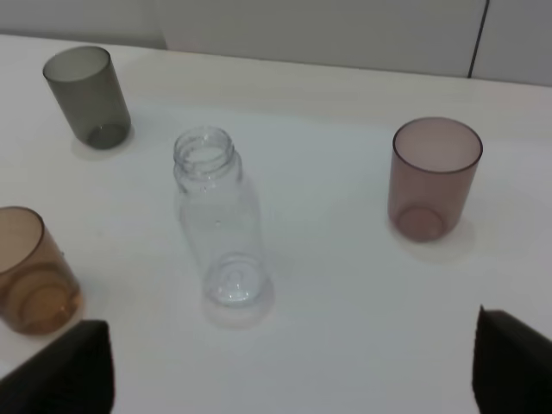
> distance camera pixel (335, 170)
53.9 cm
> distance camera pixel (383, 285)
44.3 cm
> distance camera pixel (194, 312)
43.8 cm
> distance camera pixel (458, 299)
43.2 cm
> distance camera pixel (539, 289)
43.5 cm
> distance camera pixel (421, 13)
59.8 cm
